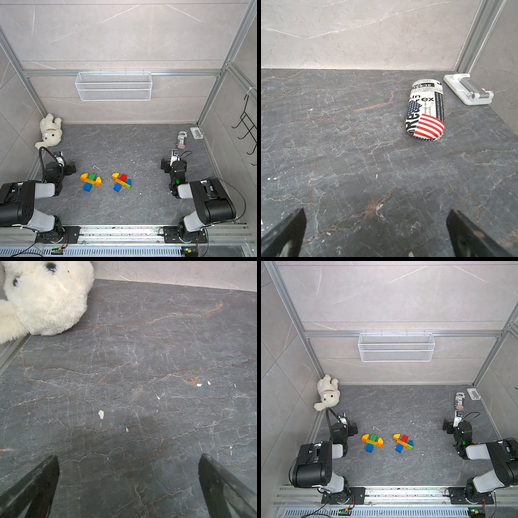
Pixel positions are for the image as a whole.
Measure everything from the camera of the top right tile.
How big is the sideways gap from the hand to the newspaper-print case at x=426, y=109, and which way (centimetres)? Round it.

right: 8 centimetres

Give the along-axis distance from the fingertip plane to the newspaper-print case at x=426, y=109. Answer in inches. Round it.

7 inches

